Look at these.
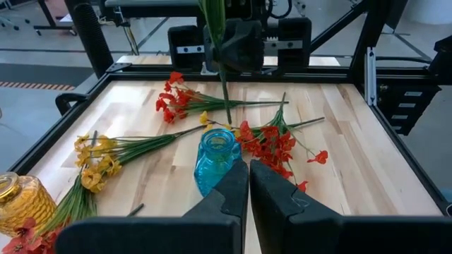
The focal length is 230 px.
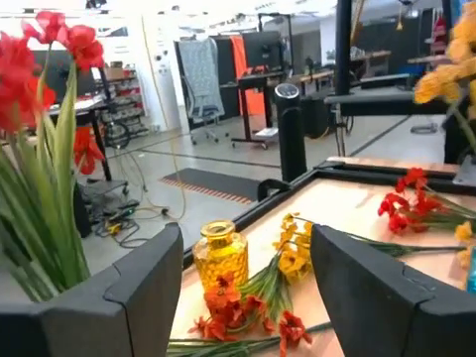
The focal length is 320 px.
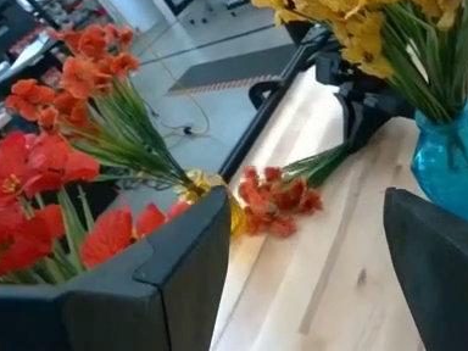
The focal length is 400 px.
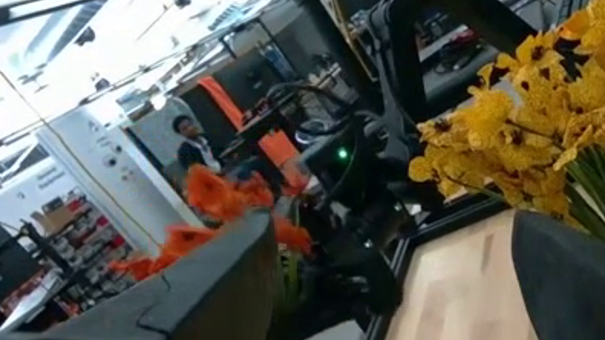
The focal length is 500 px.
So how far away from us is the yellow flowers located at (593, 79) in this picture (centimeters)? 24.1
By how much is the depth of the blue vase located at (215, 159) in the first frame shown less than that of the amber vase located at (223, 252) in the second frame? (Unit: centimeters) 9.0
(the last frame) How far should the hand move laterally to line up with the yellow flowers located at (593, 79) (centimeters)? 10.7 to the right
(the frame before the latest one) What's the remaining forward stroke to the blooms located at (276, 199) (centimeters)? 35.9
